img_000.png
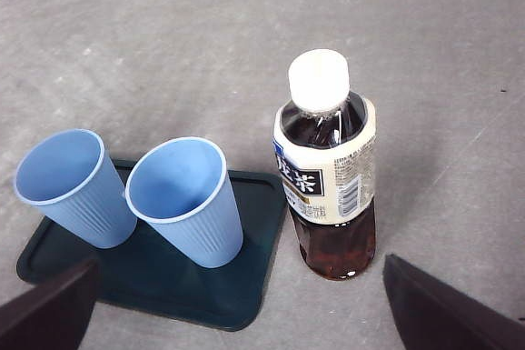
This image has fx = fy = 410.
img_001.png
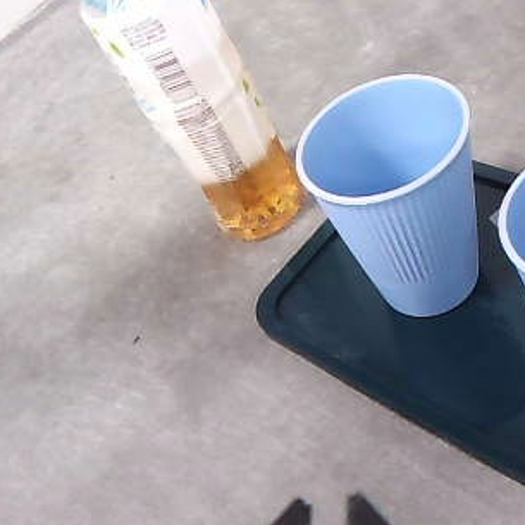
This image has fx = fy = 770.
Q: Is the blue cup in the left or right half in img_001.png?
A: Right
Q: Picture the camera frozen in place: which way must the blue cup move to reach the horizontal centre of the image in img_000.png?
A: Right
